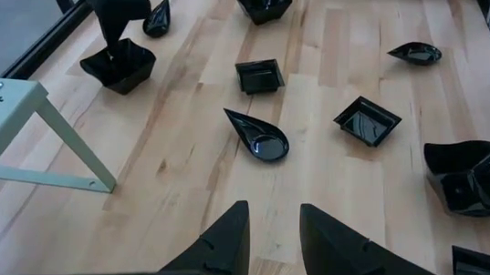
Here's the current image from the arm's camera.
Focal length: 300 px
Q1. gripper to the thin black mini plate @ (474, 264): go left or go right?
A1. right

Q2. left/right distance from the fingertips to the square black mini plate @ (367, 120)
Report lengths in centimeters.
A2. right by 14

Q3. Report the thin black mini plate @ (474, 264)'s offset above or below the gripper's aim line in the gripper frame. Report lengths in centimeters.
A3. down by 12

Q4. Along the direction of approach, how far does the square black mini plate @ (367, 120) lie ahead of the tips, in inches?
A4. 11

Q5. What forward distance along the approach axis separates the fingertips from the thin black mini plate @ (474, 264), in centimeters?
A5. 13

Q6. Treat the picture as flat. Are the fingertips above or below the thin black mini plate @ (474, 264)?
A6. above

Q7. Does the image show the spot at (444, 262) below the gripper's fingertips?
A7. yes

